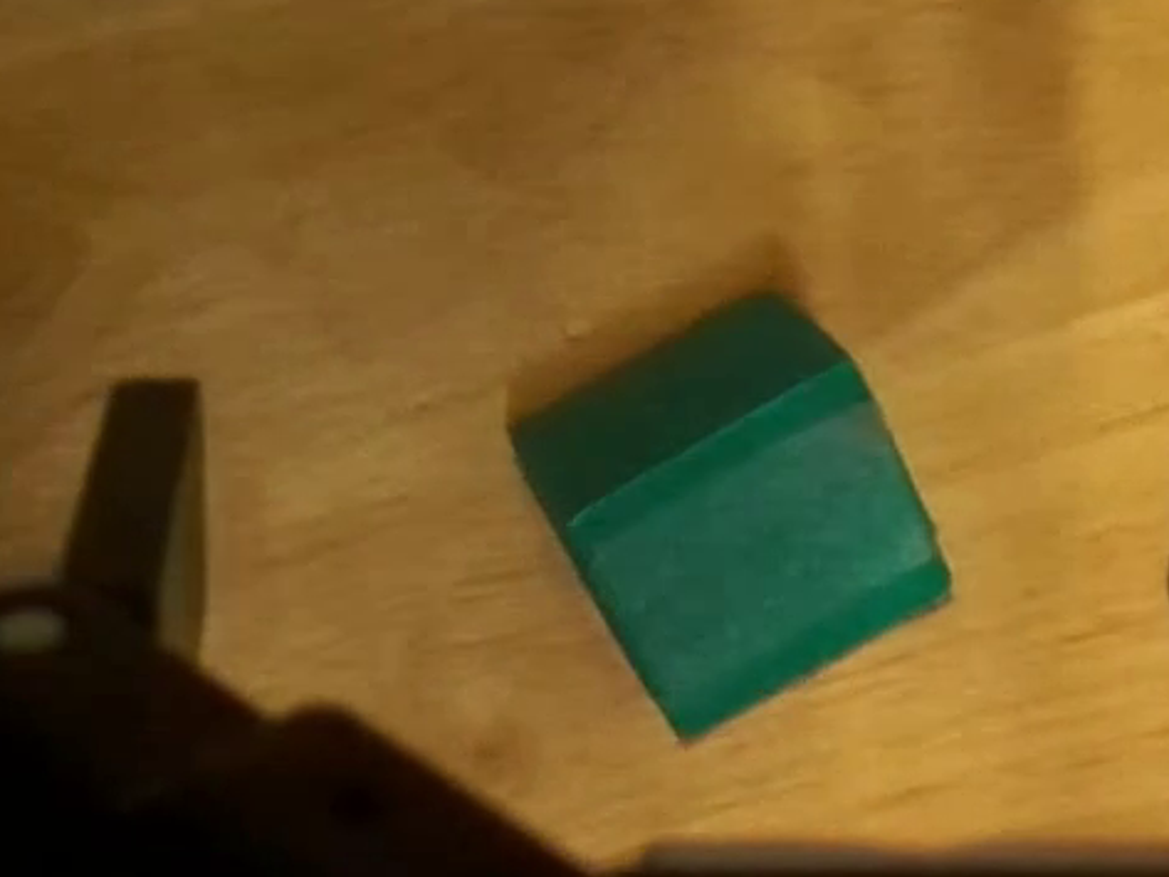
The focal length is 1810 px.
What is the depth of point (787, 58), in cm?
22.4
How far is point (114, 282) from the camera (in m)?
0.219
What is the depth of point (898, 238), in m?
0.234
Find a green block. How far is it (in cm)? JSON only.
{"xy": [715, 465], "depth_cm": 22.5}
